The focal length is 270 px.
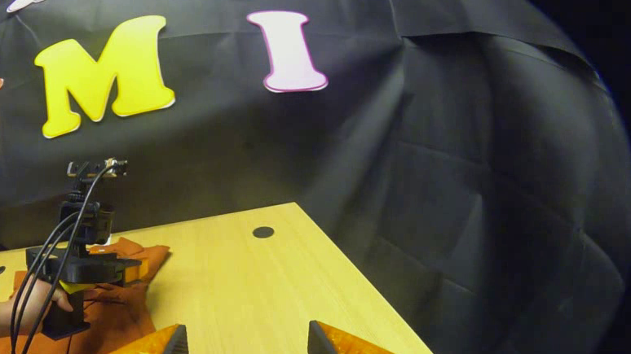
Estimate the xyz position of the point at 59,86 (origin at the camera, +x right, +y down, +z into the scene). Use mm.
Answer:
(-561, -295, 359)

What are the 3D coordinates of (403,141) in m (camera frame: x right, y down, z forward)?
(0.294, -0.140, 0.825)

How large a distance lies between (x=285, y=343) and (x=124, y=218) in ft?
1.872

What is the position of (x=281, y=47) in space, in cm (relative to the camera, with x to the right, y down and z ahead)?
(-6.1, -38.6, 60.4)

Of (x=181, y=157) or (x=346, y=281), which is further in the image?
(x=181, y=157)

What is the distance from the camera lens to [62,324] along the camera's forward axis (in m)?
0.151

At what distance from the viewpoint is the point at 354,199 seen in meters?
0.858

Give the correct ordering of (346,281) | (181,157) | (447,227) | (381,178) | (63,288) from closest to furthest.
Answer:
(63,288)
(346,281)
(181,157)
(447,227)
(381,178)

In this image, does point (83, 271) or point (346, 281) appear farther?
point (346, 281)

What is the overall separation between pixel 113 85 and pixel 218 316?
1.968 ft

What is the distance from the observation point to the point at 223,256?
508mm

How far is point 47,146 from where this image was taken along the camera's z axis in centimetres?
38.0

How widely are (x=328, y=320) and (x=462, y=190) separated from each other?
558 millimetres

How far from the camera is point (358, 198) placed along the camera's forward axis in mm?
861

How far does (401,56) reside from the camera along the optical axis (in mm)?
756

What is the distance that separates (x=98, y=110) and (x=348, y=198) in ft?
2.514

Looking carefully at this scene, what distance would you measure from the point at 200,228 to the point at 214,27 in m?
0.606

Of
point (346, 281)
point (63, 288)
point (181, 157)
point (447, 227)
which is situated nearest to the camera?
point (63, 288)

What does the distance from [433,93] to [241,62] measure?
1.817ft

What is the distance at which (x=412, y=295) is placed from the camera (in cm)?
76.8

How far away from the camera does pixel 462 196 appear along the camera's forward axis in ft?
2.207

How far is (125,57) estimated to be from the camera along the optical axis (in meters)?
0.430

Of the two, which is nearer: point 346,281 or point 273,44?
point 346,281
